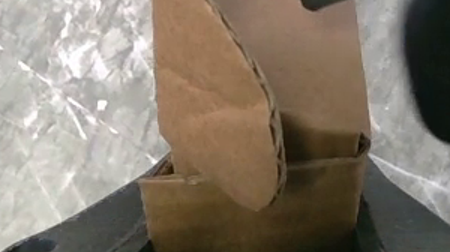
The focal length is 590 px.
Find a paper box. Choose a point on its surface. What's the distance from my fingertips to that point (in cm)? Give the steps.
Where the fingertips would meet: pixel (276, 141), depth ≈ 14.9 cm
Paper box: pixel (260, 78), depth ≈ 8.3 cm
Forward = object depth − fingertip depth = 8.3 − 14.9 = -6.6 cm
Right of the fingertips ≈ 0.0 cm
Down from the fingertips ≈ -1.7 cm
Straight-line distance = √(forward² + right² + down²) = √((-6.6)² + 0.0² + (-1.7)²) = 6.8 cm
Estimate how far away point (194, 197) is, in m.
0.081
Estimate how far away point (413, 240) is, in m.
0.082
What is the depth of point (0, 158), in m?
0.348
